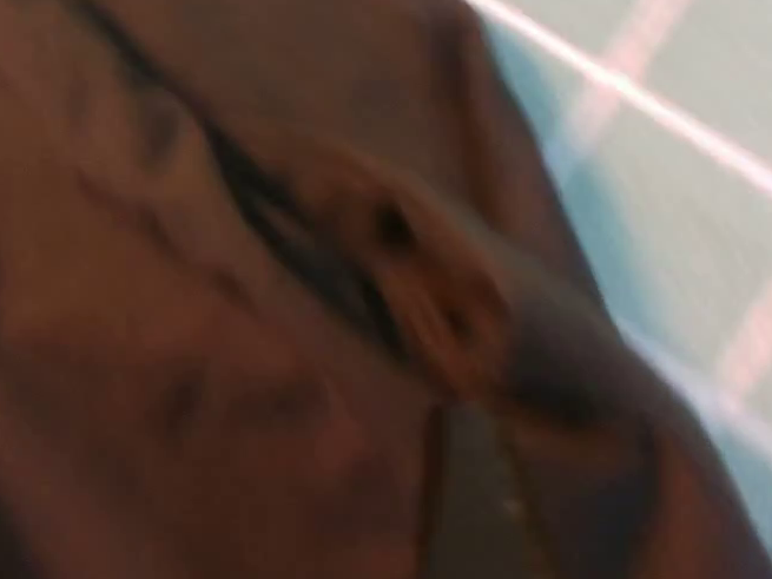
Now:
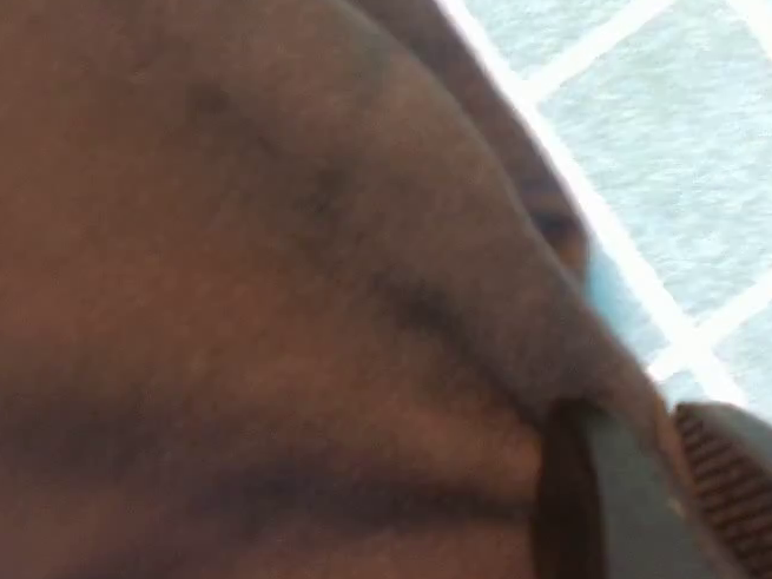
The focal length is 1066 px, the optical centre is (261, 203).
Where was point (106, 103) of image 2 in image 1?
[116, 36]
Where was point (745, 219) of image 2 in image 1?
out of view
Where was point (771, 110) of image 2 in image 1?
out of view
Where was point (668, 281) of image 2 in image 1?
[567, 18]
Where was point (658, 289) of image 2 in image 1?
[561, 27]
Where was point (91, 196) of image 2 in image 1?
[125, 102]
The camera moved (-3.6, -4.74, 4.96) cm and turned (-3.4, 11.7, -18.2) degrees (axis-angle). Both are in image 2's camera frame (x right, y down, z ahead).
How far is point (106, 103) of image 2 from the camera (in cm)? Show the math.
In image 1: (116, 36)
Lens distortion: small
Without the rotation = (116, 36) rotated by (3.4, -11.7, 18.2) degrees = (-40, -113)
Shift in y = -113 − 103 = -216 px
Pixels from centre = -113 − 203 = -316 px
Depth = (focal length × move down − pixels from centre × move ahead) / shift = (1066 × (-4.74) − (-316) × 4.96) / (-216) = (-5052.84 − (-1567.36)) / (-216) = -3485.48 / (-216) = 16.1 cm
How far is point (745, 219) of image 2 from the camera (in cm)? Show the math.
In image 1: out of view, so can't triangulate
Depth by eye ≈ 16.8 cm
